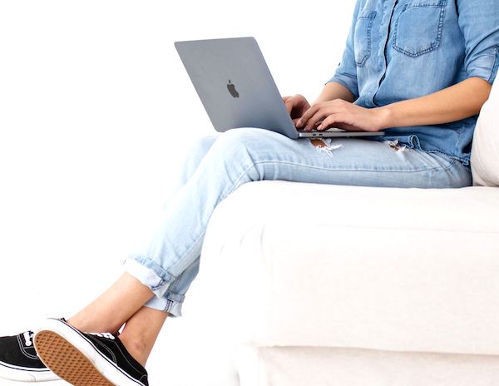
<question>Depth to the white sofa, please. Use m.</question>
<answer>2.10 meters</answer>
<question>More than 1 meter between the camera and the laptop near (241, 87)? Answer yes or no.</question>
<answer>yes</answer>
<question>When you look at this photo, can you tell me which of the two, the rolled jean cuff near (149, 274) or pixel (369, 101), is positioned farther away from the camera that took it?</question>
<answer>pixel (369, 101)</answer>
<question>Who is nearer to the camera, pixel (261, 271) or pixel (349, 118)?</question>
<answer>pixel (261, 271)</answer>
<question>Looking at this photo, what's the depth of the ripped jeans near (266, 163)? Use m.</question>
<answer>2.47 meters</answer>
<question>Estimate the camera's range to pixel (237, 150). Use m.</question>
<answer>2.46 meters</answer>
